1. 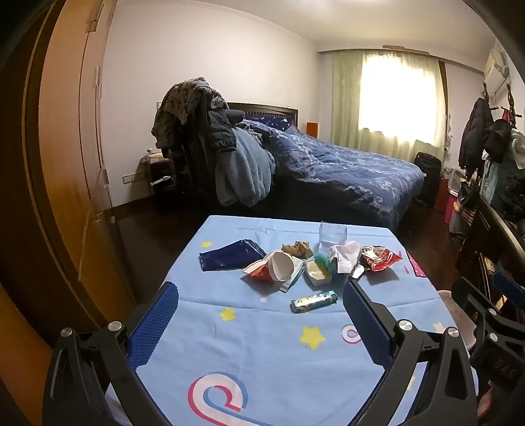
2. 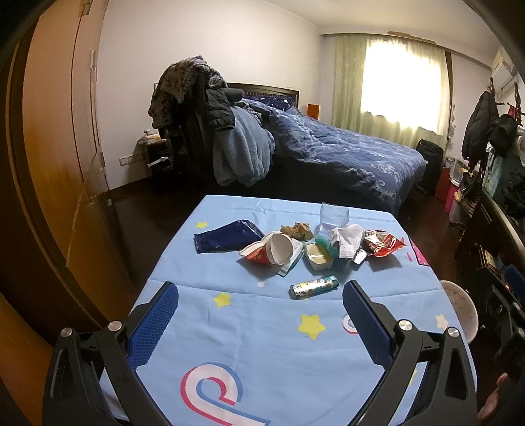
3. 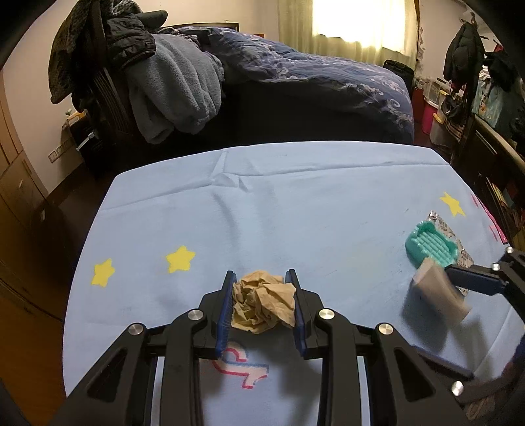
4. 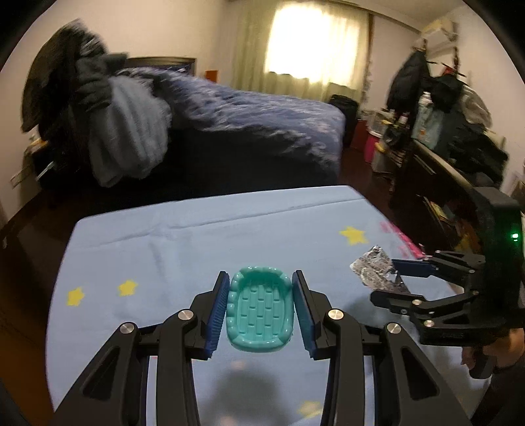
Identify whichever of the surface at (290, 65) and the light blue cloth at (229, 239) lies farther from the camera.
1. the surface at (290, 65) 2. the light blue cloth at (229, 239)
1. the surface at (290, 65)
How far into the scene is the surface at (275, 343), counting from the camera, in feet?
0.3 ft
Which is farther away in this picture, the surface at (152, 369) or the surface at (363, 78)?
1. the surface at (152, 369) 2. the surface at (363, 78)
2. the surface at (363, 78)
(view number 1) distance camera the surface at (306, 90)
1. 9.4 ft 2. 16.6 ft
1. 9.4 ft
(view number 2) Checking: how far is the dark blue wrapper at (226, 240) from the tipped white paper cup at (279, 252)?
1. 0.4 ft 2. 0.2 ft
1. 0.4 ft
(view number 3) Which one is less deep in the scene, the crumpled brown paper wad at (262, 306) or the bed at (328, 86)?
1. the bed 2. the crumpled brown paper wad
2. the crumpled brown paper wad
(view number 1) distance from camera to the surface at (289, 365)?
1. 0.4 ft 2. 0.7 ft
2. 0.7 ft
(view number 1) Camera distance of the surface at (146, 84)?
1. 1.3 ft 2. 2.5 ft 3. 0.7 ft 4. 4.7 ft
4. 4.7 ft
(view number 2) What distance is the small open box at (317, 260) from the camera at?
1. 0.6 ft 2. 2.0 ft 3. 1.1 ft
3. 1.1 ft
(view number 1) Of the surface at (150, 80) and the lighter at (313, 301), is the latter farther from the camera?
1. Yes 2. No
2. No
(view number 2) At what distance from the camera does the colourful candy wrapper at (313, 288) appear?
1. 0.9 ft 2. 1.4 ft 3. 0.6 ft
1. 0.9 ft
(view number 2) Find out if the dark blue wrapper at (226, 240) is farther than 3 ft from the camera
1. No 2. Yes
1. No
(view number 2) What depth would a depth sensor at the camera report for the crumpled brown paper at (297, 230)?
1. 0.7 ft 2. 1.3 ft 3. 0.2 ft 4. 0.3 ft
2. 1.3 ft
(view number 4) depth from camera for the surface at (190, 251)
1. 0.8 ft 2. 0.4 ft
1. 0.8 ft
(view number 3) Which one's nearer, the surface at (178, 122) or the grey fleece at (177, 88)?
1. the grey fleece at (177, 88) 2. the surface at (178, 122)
1. the grey fleece at (177, 88)
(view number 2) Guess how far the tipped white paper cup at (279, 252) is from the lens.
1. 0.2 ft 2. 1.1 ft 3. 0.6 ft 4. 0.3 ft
2. 1.1 ft
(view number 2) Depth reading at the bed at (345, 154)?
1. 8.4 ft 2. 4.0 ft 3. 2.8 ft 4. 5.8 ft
3. 2.8 ft
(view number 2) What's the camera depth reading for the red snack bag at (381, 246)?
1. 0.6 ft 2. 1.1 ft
2. 1.1 ft
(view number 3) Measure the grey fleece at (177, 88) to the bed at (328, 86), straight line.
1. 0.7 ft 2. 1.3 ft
2. 1.3 ft
